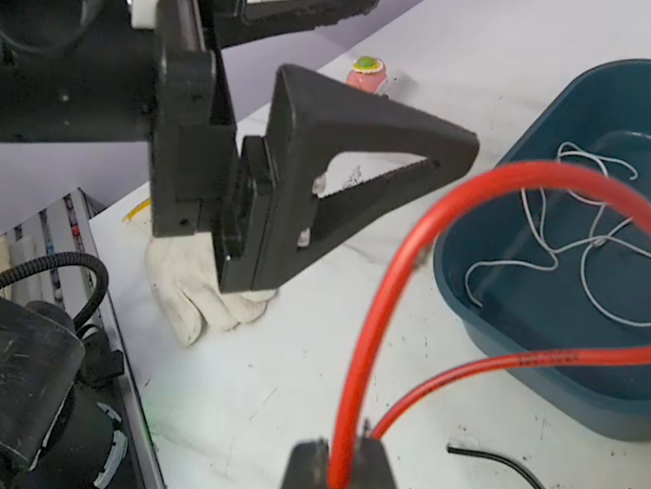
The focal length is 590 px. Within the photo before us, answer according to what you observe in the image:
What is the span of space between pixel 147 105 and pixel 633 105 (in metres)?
0.404

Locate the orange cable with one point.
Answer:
[547, 175]

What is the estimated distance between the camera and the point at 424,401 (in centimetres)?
40.0

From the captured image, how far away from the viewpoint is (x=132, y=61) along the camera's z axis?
0.532 ft

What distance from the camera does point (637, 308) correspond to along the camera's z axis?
0.384m

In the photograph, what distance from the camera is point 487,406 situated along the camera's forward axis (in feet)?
1.265

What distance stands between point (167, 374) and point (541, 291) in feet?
0.936

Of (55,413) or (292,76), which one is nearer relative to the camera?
(292,76)

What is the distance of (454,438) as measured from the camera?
0.381m

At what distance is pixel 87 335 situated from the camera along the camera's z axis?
1.703ft

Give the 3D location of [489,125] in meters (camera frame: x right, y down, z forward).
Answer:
(0.151, -0.104, 0.524)

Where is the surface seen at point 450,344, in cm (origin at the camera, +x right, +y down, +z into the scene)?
(8.6, 6.0, 41.8)

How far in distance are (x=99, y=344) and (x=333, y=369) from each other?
0.670ft

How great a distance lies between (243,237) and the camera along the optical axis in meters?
0.167

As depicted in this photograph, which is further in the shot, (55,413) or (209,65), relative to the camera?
(55,413)

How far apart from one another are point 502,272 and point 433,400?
3.89 inches

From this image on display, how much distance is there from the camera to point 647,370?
36.1 centimetres
